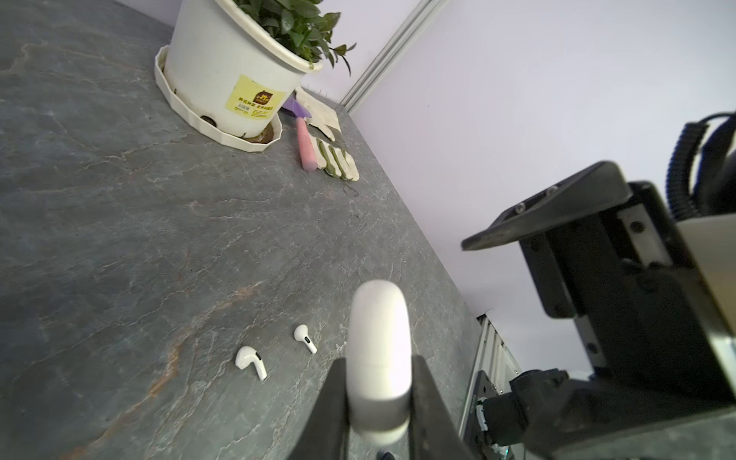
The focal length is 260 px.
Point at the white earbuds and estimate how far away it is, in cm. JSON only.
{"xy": [250, 360], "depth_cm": 22.2}
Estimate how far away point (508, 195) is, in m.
0.668
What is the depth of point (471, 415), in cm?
41.4
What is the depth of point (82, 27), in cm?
28.3
